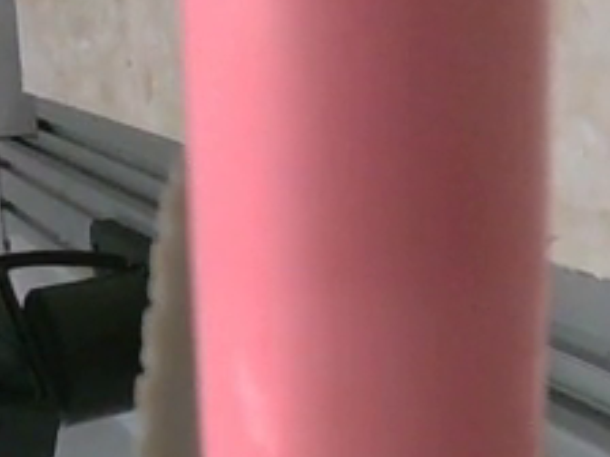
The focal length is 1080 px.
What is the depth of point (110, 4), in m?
0.52
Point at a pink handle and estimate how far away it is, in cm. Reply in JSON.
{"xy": [360, 134], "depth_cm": 4.5}
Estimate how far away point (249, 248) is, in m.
0.05
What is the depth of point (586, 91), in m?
0.26
